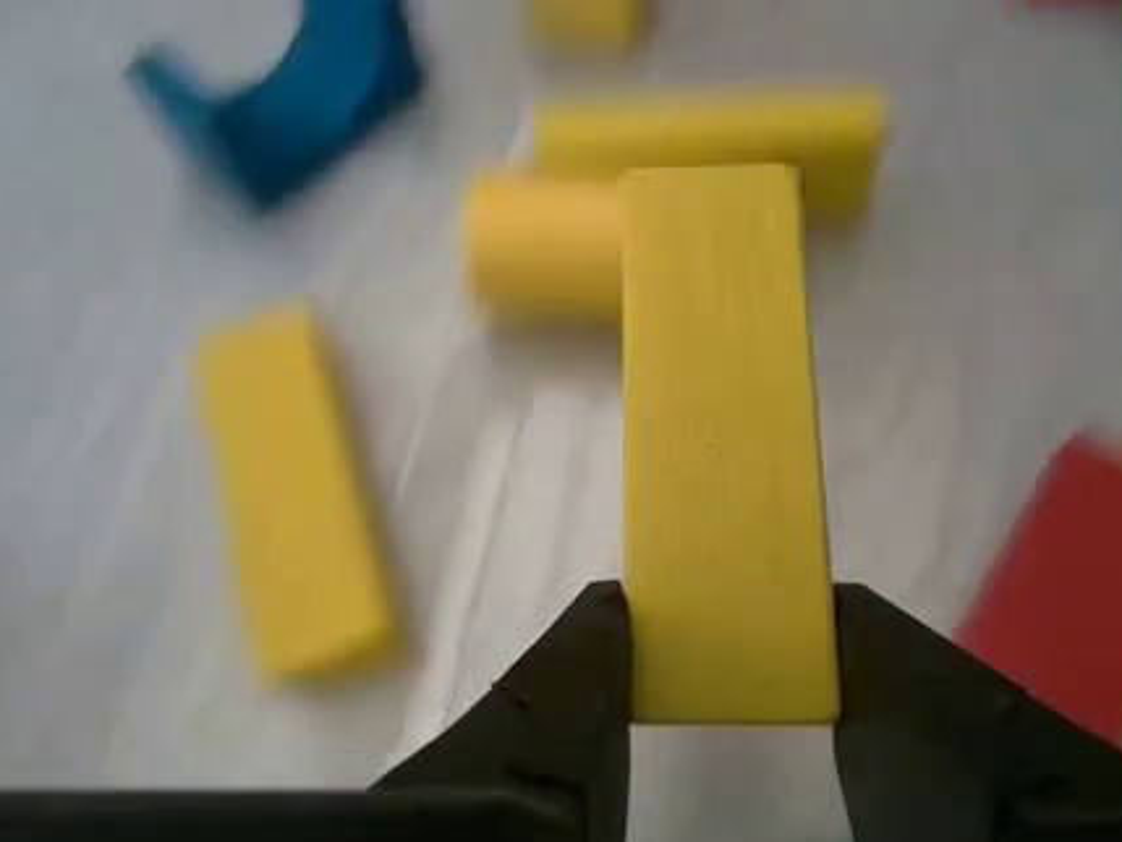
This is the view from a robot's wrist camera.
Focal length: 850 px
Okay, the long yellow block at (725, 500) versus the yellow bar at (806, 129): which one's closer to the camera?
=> the long yellow block
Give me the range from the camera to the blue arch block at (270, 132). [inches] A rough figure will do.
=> approximately 8 inches
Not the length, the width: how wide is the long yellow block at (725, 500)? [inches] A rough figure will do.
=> approximately 1 inch
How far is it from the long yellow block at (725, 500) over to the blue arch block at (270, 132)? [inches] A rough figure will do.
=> approximately 6 inches
